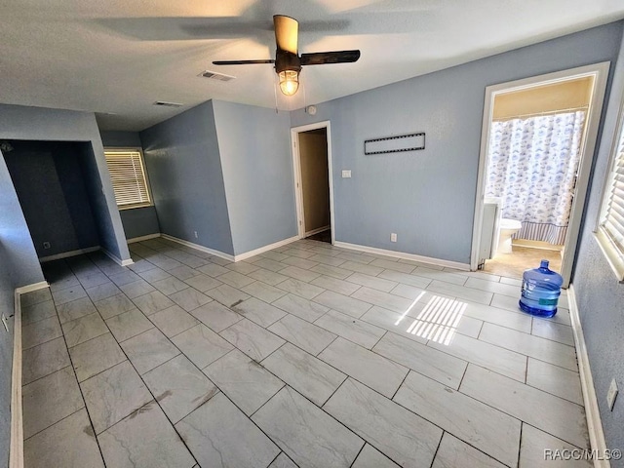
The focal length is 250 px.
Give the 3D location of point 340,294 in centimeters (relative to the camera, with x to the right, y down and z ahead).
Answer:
(31, 66, 273)

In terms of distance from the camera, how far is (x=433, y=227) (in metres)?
3.27

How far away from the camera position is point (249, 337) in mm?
2123

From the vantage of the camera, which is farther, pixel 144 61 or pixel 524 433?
pixel 144 61

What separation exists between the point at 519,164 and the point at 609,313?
3087 mm

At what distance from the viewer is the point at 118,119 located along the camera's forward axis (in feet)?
13.6

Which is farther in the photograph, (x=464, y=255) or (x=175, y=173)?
(x=175, y=173)

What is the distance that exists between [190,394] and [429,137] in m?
3.46

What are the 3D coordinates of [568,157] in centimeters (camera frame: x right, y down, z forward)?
(337, -101, 330)

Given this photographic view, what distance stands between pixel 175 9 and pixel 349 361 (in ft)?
8.34

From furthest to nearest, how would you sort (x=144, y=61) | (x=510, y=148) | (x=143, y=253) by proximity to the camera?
(x=143, y=253) → (x=510, y=148) → (x=144, y=61)

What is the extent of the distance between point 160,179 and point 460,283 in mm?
5671

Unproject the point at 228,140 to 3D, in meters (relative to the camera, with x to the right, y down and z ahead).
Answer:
(-1.21, -1.36, 3.66)

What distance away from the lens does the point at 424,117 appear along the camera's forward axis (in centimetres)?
307

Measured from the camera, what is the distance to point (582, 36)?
83.0 inches

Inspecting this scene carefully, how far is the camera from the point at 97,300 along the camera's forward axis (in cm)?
296

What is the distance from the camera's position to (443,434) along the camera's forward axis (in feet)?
4.23

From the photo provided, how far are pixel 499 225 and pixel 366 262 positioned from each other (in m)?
1.82

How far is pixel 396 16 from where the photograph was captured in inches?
69.0

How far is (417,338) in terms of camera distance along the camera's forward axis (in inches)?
78.7

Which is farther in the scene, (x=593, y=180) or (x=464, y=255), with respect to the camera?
(x=464, y=255)

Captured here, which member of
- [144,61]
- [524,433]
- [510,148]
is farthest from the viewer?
[510,148]

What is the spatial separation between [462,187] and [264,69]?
2545mm
